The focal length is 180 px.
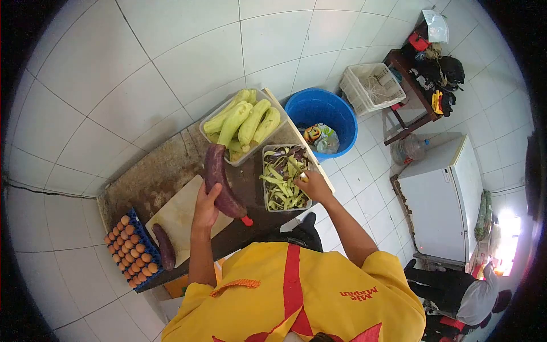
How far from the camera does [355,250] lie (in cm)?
38.0

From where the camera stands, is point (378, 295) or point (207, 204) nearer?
point (378, 295)

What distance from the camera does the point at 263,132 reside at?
22.15 inches

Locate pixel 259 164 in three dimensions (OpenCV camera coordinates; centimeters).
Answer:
(-5.2, -3.9, 66.5)

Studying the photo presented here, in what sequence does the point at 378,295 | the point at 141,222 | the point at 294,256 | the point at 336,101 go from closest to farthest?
the point at 378,295 → the point at 294,256 → the point at 141,222 → the point at 336,101

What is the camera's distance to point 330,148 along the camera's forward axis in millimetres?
1155

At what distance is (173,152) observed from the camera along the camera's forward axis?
0.64 metres

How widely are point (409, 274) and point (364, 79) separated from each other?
2106mm

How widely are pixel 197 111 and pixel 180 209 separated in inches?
17.30

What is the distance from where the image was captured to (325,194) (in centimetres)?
45.5

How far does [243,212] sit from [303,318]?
12.15 inches

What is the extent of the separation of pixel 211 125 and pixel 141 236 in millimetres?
520

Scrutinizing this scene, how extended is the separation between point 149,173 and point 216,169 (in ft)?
1.48

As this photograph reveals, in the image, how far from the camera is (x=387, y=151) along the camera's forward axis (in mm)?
1516

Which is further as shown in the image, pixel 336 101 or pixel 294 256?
pixel 336 101

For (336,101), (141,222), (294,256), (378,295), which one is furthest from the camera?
(336,101)

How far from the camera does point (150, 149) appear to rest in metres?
0.64

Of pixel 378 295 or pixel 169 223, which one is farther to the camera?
pixel 169 223

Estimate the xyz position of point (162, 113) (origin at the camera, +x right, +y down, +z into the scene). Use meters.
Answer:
(-0.431, -0.238, 0.555)

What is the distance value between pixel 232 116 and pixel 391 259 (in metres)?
0.60

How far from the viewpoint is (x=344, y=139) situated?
1.13 metres

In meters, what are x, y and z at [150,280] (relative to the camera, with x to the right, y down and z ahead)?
(-0.499, 0.432, 0.482)

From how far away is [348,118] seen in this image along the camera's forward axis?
107.0 cm
